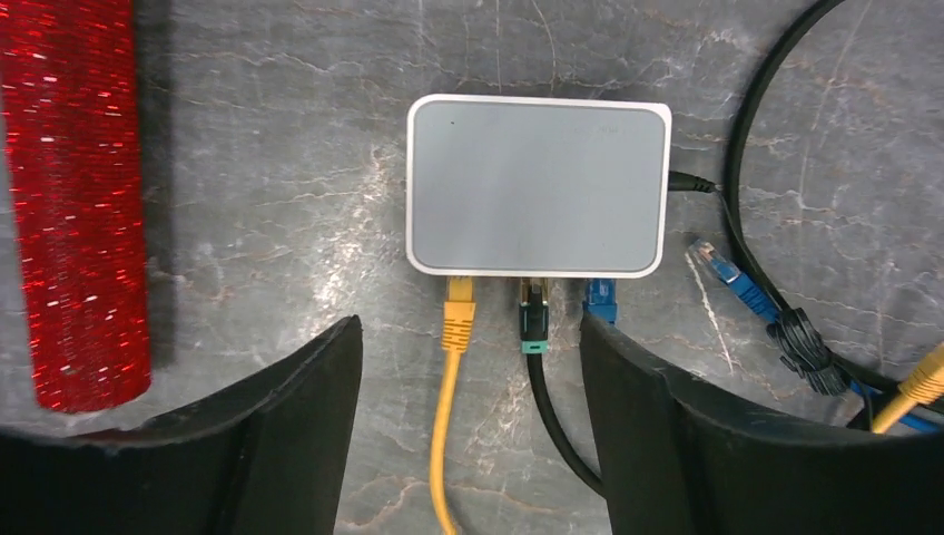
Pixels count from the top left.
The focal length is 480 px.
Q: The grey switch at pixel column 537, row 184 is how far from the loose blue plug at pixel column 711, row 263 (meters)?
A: roughly 0.097 m
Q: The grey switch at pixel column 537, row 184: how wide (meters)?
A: roughly 0.069 m
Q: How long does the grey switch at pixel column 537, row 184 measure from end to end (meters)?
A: roughly 0.103 m
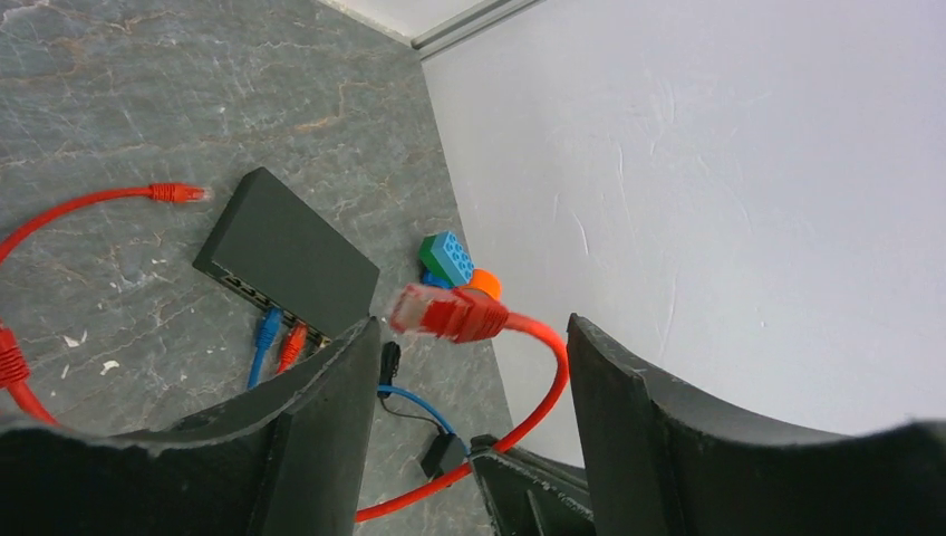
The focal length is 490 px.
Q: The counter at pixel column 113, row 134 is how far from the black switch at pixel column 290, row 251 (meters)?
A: roughly 0.146 m
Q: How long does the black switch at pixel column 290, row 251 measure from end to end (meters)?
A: roughly 0.159 m
